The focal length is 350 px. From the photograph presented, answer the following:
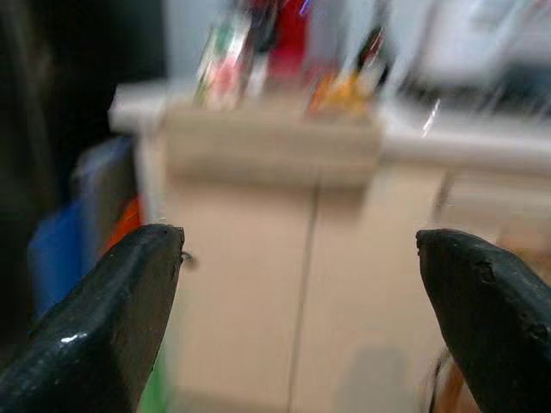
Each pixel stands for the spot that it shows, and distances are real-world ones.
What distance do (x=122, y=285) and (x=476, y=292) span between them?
0.236ft

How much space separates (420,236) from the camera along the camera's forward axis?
0.339ft

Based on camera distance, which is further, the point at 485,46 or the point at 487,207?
the point at 485,46

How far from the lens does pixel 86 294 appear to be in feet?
0.205

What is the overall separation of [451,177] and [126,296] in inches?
20.03

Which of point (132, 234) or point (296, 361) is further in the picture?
point (296, 361)

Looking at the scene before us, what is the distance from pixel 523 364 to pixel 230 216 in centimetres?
51.4

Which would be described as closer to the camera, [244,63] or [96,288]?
[96,288]

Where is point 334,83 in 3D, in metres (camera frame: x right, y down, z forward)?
(0.081, -0.159, 0.466)

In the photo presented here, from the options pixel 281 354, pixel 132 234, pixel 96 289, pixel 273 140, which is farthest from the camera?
pixel 281 354

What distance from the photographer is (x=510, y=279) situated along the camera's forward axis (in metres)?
0.066

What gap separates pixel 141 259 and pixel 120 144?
523 mm

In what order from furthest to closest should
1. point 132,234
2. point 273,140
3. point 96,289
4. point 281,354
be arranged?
1. point 281,354
2. point 273,140
3. point 132,234
4. point 96,289

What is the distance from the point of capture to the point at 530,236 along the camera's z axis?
503 millimetres

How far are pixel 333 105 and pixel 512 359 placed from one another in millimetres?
437

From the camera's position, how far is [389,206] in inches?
20.42

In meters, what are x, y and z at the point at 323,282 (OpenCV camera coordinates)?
(0.084, 0.140, 0.596)

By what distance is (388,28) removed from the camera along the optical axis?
90.9 cm

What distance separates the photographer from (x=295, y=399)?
742mm

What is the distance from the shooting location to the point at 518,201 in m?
0.484

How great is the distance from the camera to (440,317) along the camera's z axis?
0.297 ft

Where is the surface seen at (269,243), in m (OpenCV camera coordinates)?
(-0.008, 0.071, 0.575)
